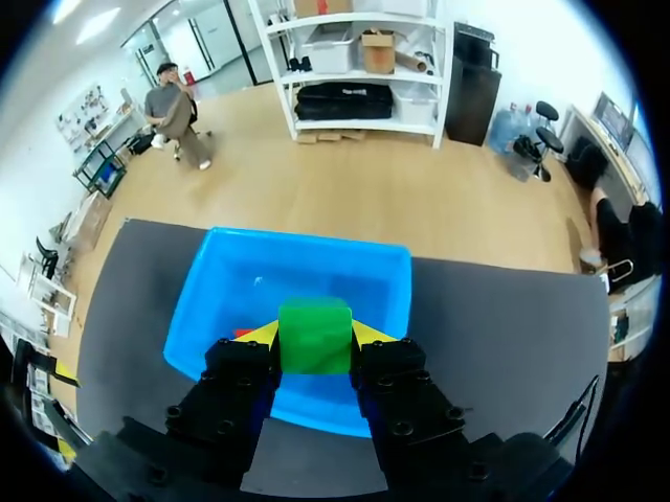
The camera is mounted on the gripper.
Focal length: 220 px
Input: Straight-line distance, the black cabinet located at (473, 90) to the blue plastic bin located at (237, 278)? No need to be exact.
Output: about 173 centimetres
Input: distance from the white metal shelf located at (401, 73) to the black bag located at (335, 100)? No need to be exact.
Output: about 54 centimetres
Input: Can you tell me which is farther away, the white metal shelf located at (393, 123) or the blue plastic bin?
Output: the white metal shelf
